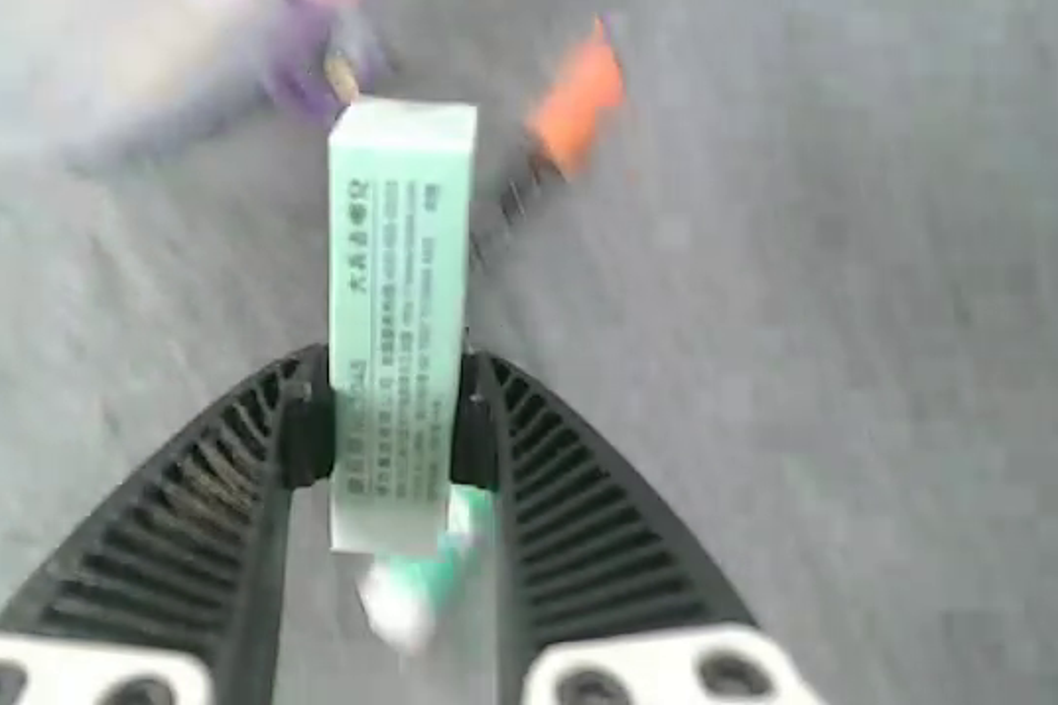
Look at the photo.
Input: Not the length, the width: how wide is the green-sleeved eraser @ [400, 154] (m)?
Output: 0.017
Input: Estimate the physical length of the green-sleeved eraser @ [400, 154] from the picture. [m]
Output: 0.064
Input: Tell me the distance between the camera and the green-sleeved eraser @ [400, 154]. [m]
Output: 0.103
